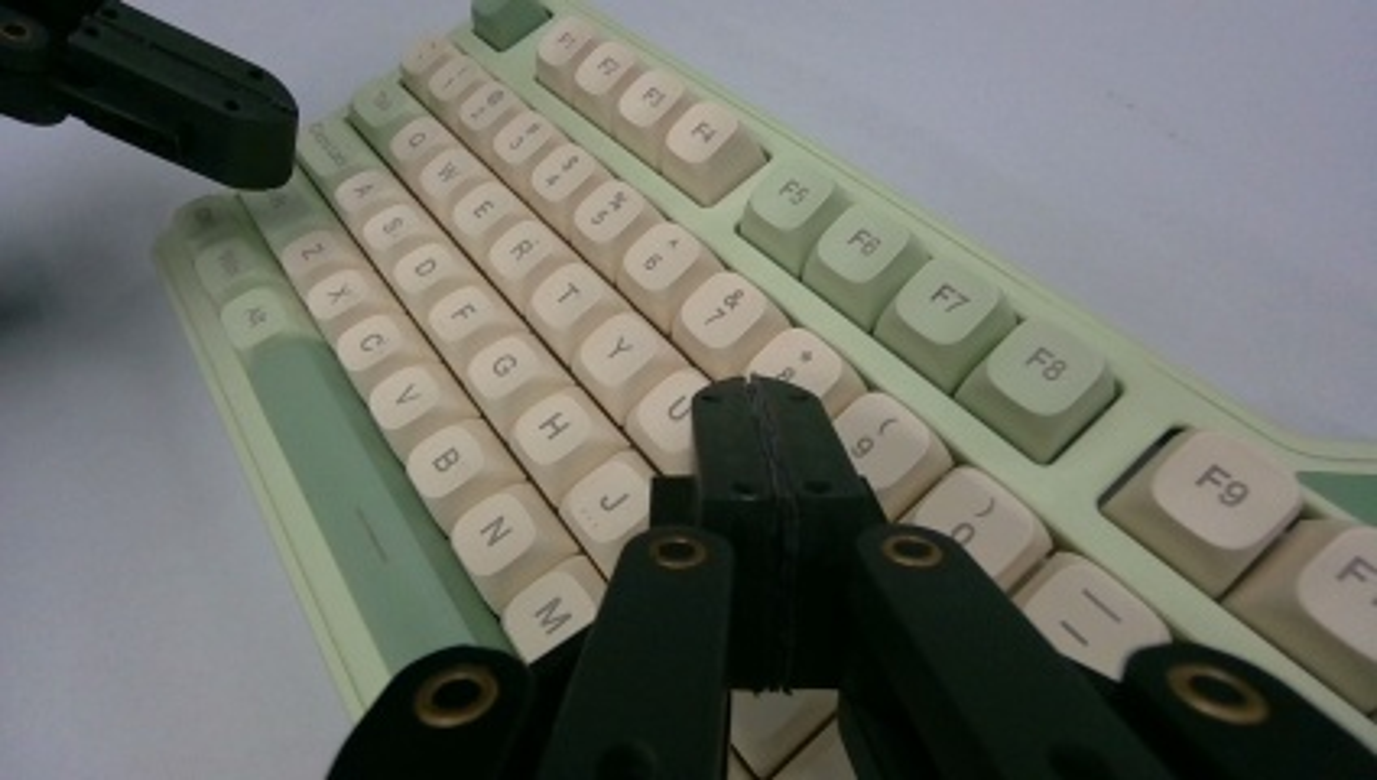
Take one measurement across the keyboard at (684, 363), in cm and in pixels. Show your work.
True span ≈ 21.3 cm
Edges: (192, 346), (1195, 381)
Span in pixels = sqrt((1195 - 192)^2 + (381 - 346)^2) = 1004 px
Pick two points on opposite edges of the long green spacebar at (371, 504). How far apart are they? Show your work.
True span ≈ 1.9 cm
Edges: (322, 535), (408, 482)
Span in pixels = sqrt((408 - 322)^2 + (535 - 482)^2) = 101 px
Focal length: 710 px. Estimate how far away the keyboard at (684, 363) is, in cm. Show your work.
Distance from the camera = focal length * true span / span in pixels = 710 * 21.3 / 1004 = 15.1 cm
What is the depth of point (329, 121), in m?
0.20
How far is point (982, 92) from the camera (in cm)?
19.7
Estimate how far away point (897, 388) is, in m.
0.12
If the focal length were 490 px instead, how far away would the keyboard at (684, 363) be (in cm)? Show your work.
Distance from the camera = focal length * true span / span in pixels = 490 * 21.3 / 1004 = 10.4 cm
